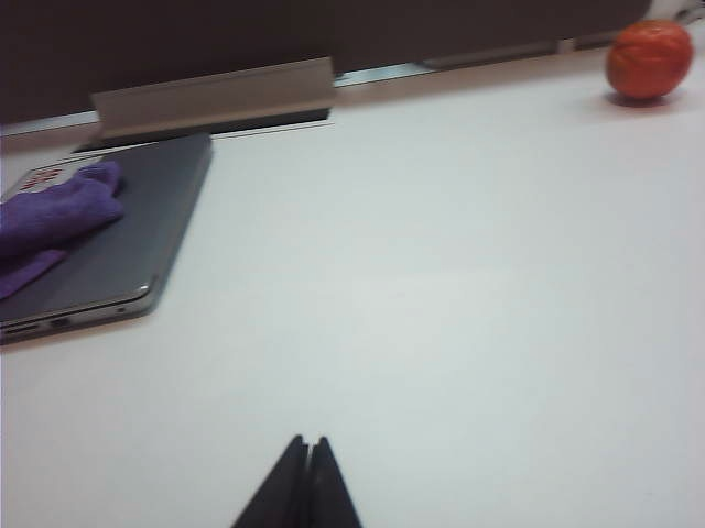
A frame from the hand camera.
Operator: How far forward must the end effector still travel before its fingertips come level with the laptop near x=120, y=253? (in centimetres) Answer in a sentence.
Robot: The along-axis distance from the fingertips to the laptop near x=120, y=253 works out to 27.9 centimetres.
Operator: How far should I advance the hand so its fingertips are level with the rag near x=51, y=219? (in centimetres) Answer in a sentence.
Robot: To be level with the rag near x=51, y=219, the gripper must still advance 30.2 centimetres.
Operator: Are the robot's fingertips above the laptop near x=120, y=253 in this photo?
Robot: No.
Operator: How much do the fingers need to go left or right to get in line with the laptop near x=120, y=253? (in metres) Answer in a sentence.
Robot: The lateral move that lines the hand up with the laptop near x=120, y=253 is 0.186 metres to the left.
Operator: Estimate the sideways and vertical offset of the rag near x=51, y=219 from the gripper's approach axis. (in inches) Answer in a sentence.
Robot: The in-plane displacement from the gripper axis to the rag near x=51, y=219 amounts to 9.8 inches to the left and 4.1 inches down.
